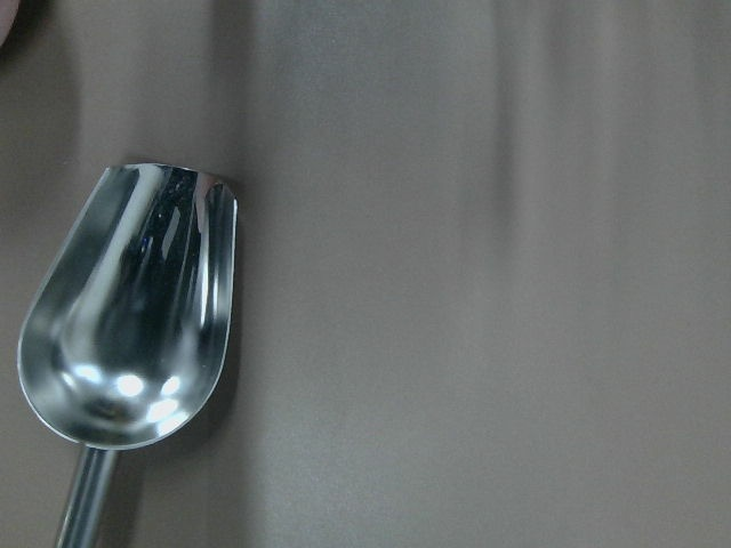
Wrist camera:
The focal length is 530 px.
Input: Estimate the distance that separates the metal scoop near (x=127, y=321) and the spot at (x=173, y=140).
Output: 10.4 centimeters
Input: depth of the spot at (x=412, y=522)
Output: 30.9 centimeters
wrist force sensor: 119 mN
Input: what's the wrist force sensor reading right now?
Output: the wrist force sensor reads 119 mN.
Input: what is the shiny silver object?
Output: it's a metal scoop.
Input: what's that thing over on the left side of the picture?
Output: it's a scoop with a handle.
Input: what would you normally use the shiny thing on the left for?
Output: scooping up ice or dry foods
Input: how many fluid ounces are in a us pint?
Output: 16 fluid ounces
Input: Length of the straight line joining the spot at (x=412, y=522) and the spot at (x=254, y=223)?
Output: 19.7 centimeters
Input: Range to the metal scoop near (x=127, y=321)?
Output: 26.6 centimeters
